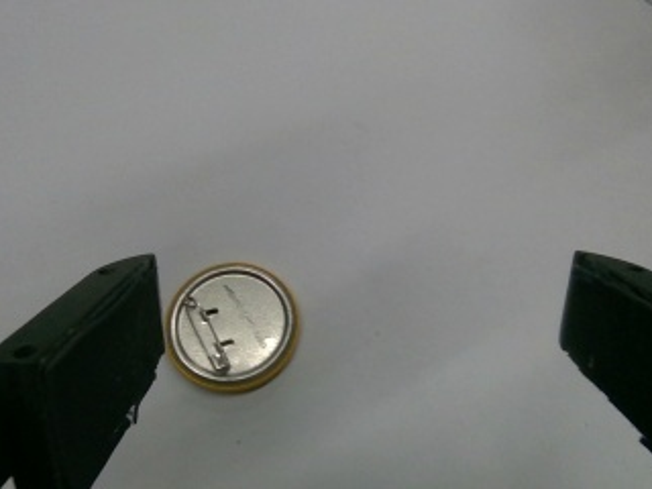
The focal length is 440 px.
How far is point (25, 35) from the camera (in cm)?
21.3
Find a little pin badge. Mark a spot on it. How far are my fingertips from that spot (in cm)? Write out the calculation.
Where the fingertips would meet: at (353, 274), depth ≈ 11.4 cm
Little pin badge: at (233, 327), depth ≈ 14.7 cm
Ahead = object depth − fingertip depth = 14.7 − 11.4 = 3.3 cm
Right of the fingertips ≈ -3.7 cm
Down from the fingertips ≈ 2.0 cm
Distance = √(ahead² + right² + down²) = √(3.3² + (-3.7)² + 2.0²) = 5.3 cm
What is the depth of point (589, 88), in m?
0.225
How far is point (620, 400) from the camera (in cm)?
7.6
